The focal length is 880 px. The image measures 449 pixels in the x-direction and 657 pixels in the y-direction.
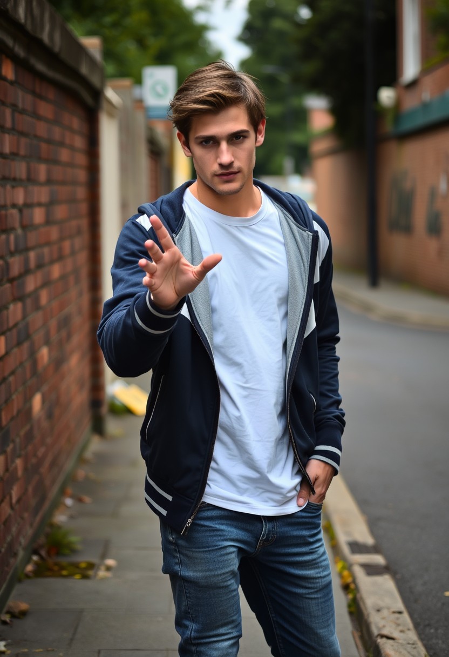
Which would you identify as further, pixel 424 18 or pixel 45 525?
pixel 424 18

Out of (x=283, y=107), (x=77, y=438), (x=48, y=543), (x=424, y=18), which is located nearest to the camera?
(x=48, y=543)

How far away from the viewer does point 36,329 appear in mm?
4270

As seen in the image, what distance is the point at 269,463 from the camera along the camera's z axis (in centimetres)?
230

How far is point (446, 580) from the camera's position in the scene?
4320 millimetres

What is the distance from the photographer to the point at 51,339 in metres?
4.72

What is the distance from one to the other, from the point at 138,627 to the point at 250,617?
18.8 inches

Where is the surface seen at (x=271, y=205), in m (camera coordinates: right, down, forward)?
(0.13, -0.35, 2.49)

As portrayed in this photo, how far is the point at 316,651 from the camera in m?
2.38

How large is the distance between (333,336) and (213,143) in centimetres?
71

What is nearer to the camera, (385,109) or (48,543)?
(48,543)

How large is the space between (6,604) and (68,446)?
5.98 feet

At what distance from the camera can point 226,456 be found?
229 cm

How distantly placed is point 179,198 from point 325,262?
1.59 feet

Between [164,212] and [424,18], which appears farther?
[424,18]

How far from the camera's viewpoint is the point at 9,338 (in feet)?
11.9

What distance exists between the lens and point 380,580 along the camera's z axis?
3.93 meters

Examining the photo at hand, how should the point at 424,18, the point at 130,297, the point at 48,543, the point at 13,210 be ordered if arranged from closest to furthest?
1. the point at 130,297
2. the point at 13,210
3. the point at 48,543
4. the point at 424,18

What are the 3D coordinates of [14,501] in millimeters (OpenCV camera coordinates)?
(-887, 727, 3709)

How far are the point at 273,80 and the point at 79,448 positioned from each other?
195ft

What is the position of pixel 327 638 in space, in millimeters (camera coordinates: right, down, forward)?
(279, 838, 2377)

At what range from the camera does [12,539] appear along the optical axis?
3.68 m

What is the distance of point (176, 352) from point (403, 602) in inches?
93.1
